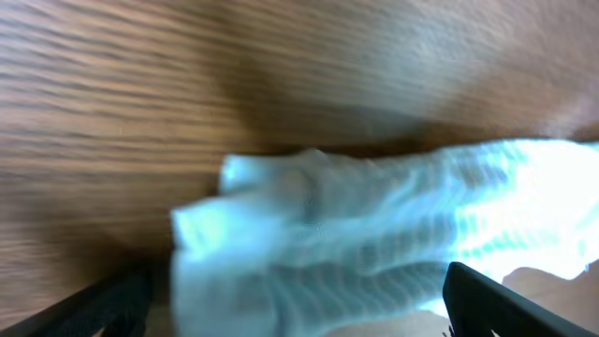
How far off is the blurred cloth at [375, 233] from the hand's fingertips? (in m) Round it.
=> Distance is 0.05 m.
